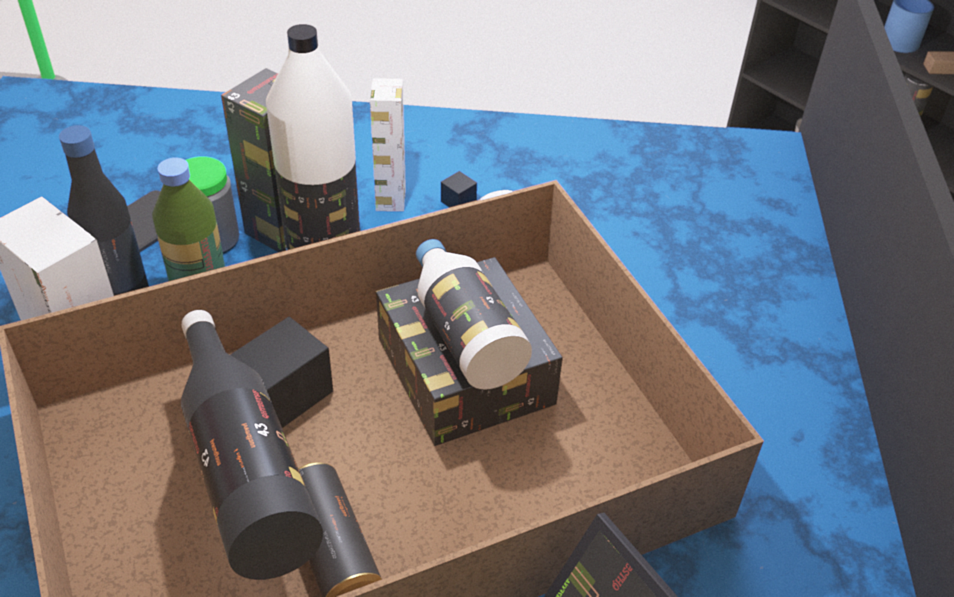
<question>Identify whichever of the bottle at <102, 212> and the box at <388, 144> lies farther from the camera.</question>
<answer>Of the pair the bottle at <102, 212> and the box at <388, 144>, the one farther out is the box.</answer>
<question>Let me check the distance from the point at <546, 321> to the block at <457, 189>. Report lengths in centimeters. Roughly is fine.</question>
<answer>The distance from the point at <546, 321> to the block at <457, 189> is 22cm.</answer>
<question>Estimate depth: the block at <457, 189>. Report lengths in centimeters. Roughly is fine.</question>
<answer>Relative to the camera, the block at <457, 189> sits at a depth of 128cm.</answer>
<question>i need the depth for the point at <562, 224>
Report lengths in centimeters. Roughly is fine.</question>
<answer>The camera depth at the point at <562, 224> is 116cm.</answer>
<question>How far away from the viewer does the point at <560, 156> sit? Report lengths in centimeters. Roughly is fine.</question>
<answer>From the lens, the point at <560, 156> is about 139cm away.</answer>
